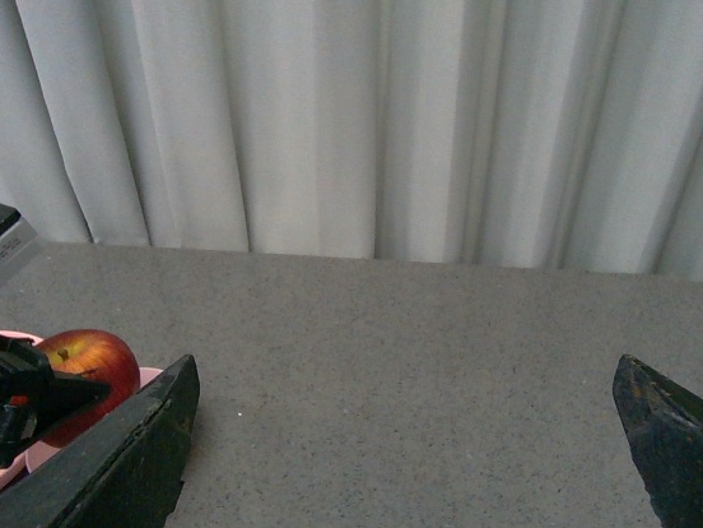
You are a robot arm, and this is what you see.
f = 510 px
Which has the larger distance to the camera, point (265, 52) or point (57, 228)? Point (57, 228)
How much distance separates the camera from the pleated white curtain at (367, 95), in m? About 0.579 m
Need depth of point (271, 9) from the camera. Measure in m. About 0.535 m
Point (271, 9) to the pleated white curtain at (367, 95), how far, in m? About 0.137 m
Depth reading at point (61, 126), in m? About 0.596 m
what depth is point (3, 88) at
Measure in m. About 0.591 m
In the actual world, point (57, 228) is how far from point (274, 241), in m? About 0.306 m
